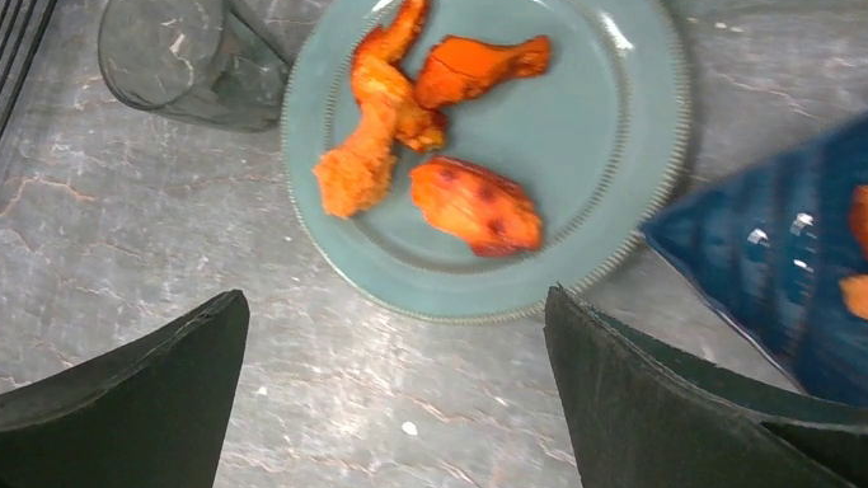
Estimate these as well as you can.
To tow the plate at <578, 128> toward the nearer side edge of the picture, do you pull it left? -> No.
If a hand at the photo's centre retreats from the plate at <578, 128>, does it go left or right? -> Left.
